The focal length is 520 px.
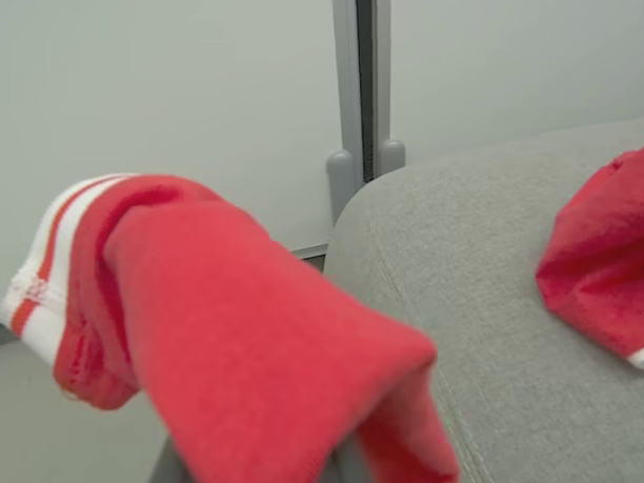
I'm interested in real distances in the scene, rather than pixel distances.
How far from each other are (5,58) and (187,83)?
0.740 feet

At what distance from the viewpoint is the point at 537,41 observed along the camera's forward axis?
762 millimetres

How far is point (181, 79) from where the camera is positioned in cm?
67.7

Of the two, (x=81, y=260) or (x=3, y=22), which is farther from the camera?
(x=3, y=22)

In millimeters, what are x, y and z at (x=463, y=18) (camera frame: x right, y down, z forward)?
(185, -296, 725)

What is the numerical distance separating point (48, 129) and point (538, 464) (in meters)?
0.68

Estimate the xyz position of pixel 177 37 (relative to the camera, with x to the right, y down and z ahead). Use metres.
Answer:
(-0.184, -0.258, 0.649)

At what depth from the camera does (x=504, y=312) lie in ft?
1.03

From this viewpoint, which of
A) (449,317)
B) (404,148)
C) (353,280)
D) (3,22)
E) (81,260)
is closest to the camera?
(81,260)

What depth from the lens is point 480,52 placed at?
0.75 meters

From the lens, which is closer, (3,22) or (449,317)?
(449,317)

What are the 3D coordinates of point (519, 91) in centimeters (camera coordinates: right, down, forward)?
(28.5, -21.9, 79.9)

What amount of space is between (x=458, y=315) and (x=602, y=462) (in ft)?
0.38

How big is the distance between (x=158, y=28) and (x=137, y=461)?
560 mm

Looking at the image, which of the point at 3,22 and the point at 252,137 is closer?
the point at 3,22

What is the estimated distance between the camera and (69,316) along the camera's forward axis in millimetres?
96

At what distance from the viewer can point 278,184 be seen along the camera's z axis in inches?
31.23

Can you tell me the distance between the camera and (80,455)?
65.1 centimetres

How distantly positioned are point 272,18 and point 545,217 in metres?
0.45

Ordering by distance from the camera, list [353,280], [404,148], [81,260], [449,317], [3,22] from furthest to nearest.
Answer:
[404,148]
[3,22]
[353,280]
[449,317]
[81,260]

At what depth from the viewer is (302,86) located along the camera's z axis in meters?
0.72

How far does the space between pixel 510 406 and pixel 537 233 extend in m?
0.14

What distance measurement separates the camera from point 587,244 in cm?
28.2
